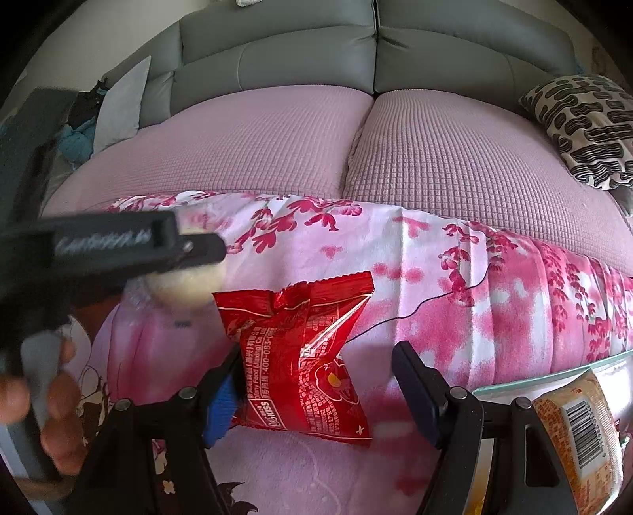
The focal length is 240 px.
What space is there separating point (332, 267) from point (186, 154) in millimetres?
345

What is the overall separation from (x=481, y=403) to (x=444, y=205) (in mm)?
185

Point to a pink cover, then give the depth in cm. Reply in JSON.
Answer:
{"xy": [277, 139], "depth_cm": 30.8}

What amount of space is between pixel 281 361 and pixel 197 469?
5.0cm

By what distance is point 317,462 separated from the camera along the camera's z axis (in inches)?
3.70

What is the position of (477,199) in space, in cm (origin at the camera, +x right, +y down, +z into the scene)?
(15.4, -7.8, 19.3)

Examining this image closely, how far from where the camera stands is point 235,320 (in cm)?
10.2

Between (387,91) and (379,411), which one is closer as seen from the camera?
(379,411)

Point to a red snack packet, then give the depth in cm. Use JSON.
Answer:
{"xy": [305, 357], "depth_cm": 8.6}

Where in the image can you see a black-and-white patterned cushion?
[590,131]

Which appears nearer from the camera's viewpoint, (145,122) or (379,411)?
(379,411)

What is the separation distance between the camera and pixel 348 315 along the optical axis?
95 mm

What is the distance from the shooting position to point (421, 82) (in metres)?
0.462

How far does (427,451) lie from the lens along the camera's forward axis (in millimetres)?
90

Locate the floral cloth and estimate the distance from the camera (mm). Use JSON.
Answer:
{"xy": [415, 273], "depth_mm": 146}

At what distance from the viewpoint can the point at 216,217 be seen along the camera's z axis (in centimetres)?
19.7

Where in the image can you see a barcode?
(582, 440)

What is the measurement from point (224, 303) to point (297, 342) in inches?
1.59

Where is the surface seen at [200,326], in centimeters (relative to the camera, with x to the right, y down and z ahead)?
(-7.6, 3.0, 14.0)

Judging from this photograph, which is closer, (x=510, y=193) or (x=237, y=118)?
(x=510, y=193)

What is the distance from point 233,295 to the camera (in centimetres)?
10.4

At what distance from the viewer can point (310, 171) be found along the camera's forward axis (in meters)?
0.272
